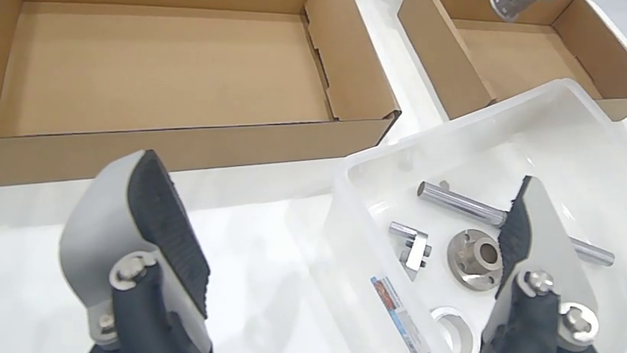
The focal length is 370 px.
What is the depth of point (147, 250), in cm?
8.8
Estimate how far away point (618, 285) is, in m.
0.345
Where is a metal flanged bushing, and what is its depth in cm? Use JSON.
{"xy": [474, 252], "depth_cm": 31.4}
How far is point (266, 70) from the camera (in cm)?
39.2
